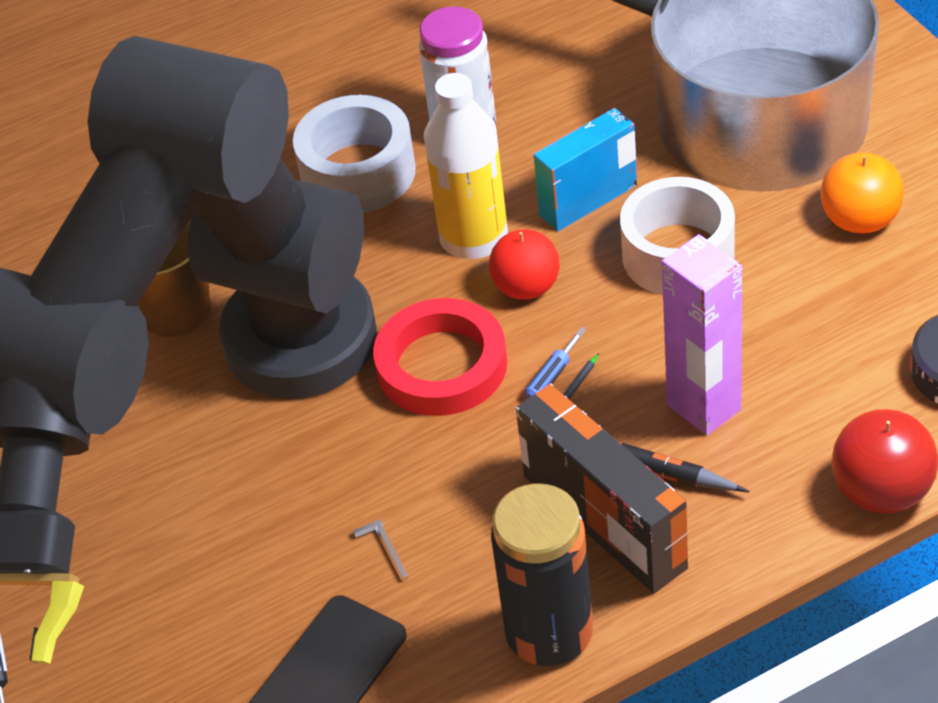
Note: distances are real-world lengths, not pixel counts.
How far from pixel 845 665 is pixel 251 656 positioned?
21.39 inches

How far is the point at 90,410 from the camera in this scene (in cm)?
148.7

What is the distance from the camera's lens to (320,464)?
170.2 centimetres

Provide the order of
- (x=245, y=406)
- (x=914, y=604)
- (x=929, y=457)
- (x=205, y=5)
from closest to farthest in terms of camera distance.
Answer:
(x=914, y=604) → (x=929, y=457) → (x=245, y=406) → (x=205, y=5)

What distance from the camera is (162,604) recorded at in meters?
1.625

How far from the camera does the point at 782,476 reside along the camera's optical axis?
164.9 centimetres

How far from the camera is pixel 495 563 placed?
1486 mm

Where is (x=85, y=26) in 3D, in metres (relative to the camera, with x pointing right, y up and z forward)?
(-0.389, 0.330, 2.106)

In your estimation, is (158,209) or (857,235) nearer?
(158,209)

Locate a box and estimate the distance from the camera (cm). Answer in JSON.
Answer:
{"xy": [605, 487], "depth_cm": 154.9}

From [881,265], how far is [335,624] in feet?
1.886

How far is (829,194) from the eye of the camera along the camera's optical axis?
70.26 inches

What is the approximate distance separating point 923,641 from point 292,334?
67.2cm

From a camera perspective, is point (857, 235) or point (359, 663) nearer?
point (359, 663)

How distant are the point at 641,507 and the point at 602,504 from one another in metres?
0.048

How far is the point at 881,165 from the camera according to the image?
1778 millimetres

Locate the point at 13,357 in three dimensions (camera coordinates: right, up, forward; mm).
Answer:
(-323, -4, 1472)

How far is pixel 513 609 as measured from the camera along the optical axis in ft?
4.937
